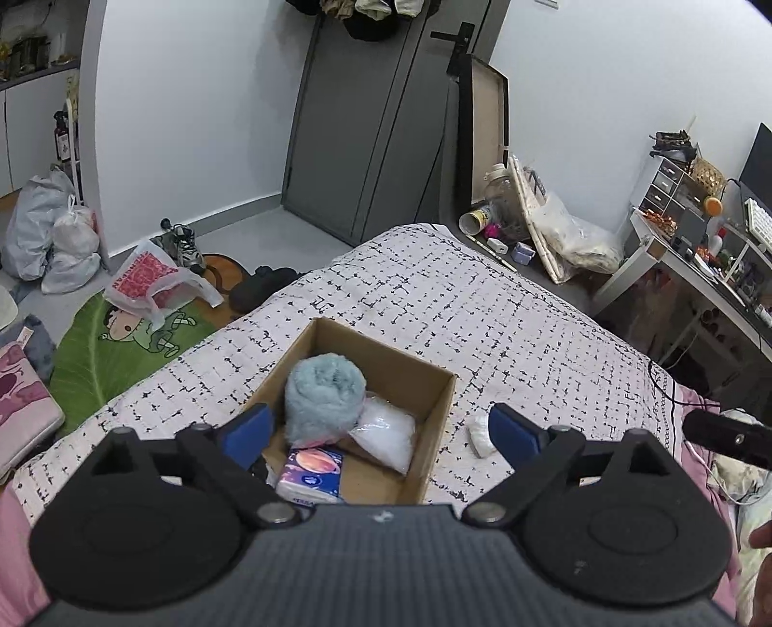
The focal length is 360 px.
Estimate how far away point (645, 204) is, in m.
0.750
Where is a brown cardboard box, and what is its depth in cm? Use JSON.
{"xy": [416, 386], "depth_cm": 35.9}
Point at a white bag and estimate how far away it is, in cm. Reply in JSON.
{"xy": [148, 286], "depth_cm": 91.9}
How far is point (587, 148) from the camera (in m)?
0.892
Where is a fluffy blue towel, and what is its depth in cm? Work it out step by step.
Position in the image: (325, 386)
Endpoints: (285, 400), (363, 400)
Apparent size = 363 - 285 = 78 px
Real size: about 7.3 cm
Depth = focal length * real size / apparent size = 360 * 7.3 / 78 = 33.7 cm
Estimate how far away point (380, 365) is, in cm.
36.3
